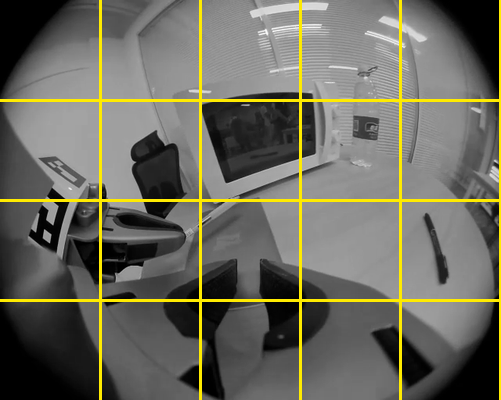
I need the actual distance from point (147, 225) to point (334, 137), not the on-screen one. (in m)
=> 0.469 metres.
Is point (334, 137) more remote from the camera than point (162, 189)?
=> No.
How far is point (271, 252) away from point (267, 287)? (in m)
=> 0.075 metres.
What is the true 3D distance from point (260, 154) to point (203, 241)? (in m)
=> 0.214 metres.
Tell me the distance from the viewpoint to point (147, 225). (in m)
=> 0.135 metres.
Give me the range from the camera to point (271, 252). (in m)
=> 0.157 metres.
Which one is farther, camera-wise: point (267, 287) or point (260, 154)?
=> Point (260, 154).
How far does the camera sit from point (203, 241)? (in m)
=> 0.201 metres.
